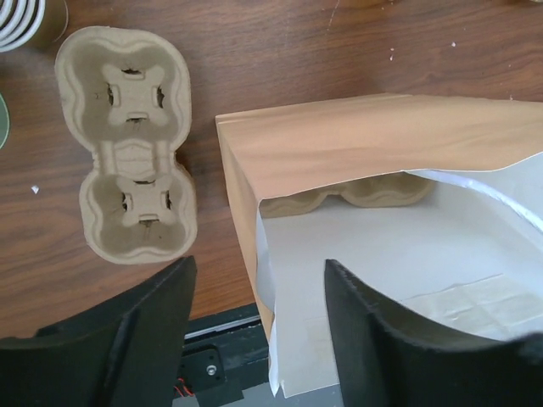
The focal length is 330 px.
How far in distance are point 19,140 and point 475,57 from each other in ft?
1.746

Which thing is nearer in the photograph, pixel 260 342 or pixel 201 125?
pixel 201 125

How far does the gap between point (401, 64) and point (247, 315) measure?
38.5 cm

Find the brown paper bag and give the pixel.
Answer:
[356, 144]

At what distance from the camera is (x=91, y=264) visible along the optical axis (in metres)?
0.392

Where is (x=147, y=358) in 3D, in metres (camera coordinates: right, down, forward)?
(-0.034, 0.040, 0.086)

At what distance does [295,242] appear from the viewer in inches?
12.23

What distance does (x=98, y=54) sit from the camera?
0.279 metres

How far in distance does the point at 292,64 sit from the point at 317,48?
33 millimetres

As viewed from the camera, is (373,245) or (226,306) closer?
(373,245)

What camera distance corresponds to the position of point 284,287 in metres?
0.248

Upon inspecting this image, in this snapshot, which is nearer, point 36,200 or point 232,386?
point 36,200

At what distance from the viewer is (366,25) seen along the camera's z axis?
36.9cm

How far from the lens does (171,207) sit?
0.358 m

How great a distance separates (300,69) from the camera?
370mm

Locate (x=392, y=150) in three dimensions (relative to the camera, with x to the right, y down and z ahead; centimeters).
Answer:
(6.0, -2.9, 17.2)

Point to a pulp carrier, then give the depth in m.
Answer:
[356,191], 0.356 m

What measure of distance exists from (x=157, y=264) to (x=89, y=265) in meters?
0.078

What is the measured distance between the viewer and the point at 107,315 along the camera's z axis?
80 mm
